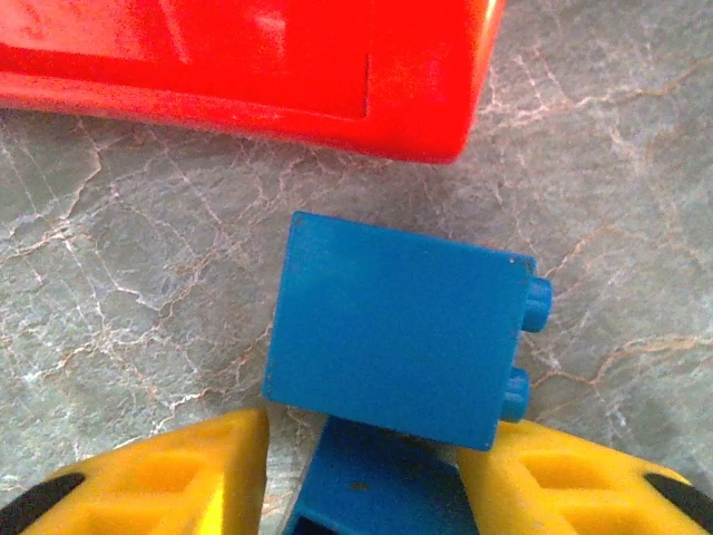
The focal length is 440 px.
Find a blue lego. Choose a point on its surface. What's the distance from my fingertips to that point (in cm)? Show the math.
Where the fingertips would meet: at (362, 427), depth ≈ 9.3 cm
Blue lego: at (399, 323), depth ≈ 6.8 cm
Ahead = object depth - fingertip depth = 6.8 - 9.3 = -2.5 cm
Right of the fingertips ≈ 0.6 cm
Down from the fingertips ≈ -2.6 cm
Total distance = √(ahead² + right² + down²) = √((-2.5)² + 0.6² + (-2.6)²) = 3.7 cm
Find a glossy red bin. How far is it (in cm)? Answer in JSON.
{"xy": [374, 77], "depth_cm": 5.9}
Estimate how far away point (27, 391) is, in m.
0.115
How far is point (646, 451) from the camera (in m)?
0.096
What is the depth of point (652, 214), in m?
0.091
